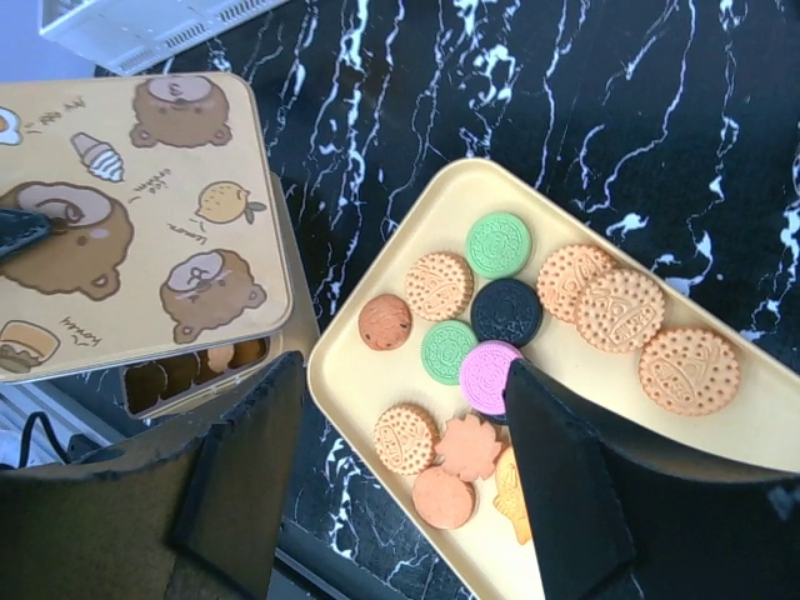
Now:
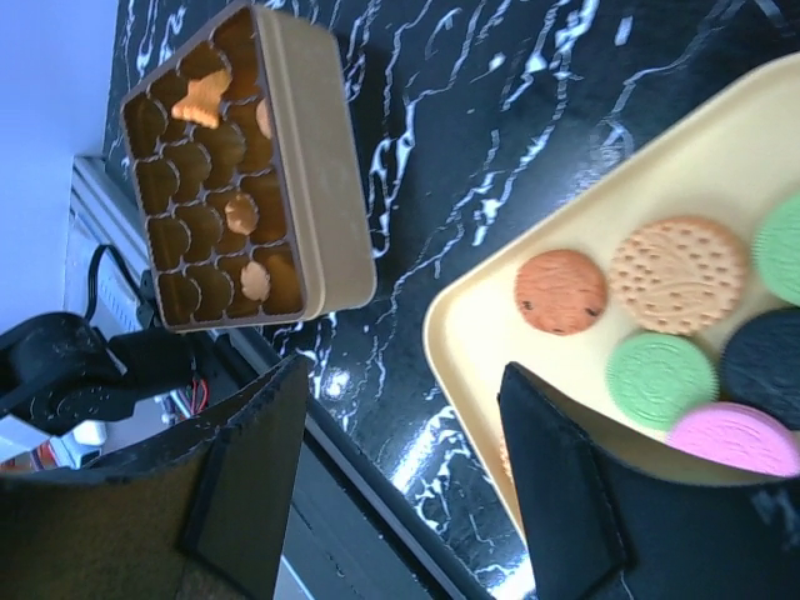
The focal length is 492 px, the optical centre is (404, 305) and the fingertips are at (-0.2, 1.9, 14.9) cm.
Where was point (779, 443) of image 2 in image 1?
[512, 354]
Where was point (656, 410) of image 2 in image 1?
[454, 370]
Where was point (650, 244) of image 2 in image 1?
[419, 272]
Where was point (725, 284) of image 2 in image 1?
[459, 279]
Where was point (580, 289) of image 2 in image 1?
[393, 313]
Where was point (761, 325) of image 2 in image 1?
[483, 294]
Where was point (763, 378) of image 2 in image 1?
[492, 322]
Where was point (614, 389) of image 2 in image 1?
[429, 368]
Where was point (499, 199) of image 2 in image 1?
[339, 281]
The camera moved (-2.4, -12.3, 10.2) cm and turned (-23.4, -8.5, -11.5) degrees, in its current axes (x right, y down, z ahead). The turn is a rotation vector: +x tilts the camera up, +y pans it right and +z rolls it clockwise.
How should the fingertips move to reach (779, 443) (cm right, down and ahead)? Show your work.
Same point in image 1: (512, 354)
Lens distortion: small
Corrected for the turn = (512, 354) rotated by (23.4, 8.5, 11.5) degrees = (606, 177)
Disparity in y = 177 - 443 = -266 px
Pixels from centre = 177 - 305 = -128 px
Depth = (focal length * move down - pixels from centre * move ahead) / disparity = (492 * (-12.3) - (-128) * 10.2) / (-266) = (-6051.6 - (-1305.6)) / (-266) = -4746 / (-266) = 17.8 cm
Right of the camera ≈ 13.8 cm
Down from the camera ≈ 5.1 cm
Offset = (right, down, depth) - fingertips = (13.8, 5.1, 17.8) - (-0.2, 1.9, 14.9) = (14.0, 3.2, 2.9) cm
Between the fingers? no
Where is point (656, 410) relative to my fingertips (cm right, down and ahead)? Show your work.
Same point in image 1: (454, 370)
Lens distortion: small
Corrected for the turn = (454, 370) rotated by (23.4, 8.5, 11.5) degrees = (538, 182)
Disparity in y = 182 - 410 = -228 px
Pixels from centre = 182 - 305 = -123 px
Depth = (focal length * move down - pixels from centre * move ahead) / disparity = (492 * (-12.3) - (-123) * 10.2) / (-228) = (-6051.6 - (-1254.6)) / (-228) = -4797 / (-228) = 21.0 cm
Right of the camera = (x - centre x) * depth / focal length = (656 - 404) * 21.0 / 492 = 10.8 cm
Down from the camera = (y - centre y) * depth / focal length = (410 - 305) * 21.0 / 492 = 4.5 cm
Offset = (right, down, depth) - fingertips = (10.8, 4.5, 21.0) - (-0.2, 1.9, 14.9) = (11.0, 2.6, 6.1) cm
Between the fingers? no
